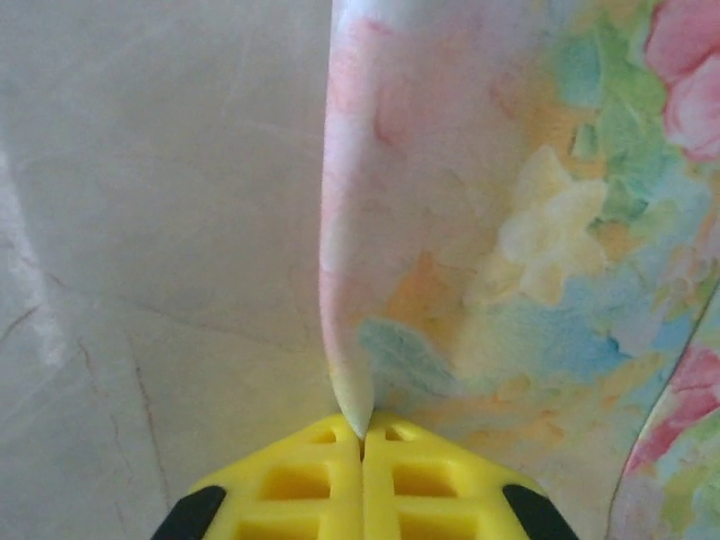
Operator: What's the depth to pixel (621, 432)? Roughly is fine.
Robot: roughly 116 mm
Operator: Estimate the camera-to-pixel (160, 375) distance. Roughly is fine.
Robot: roughly 75 mm
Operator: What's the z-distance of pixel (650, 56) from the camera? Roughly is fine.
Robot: roughly 80 mm
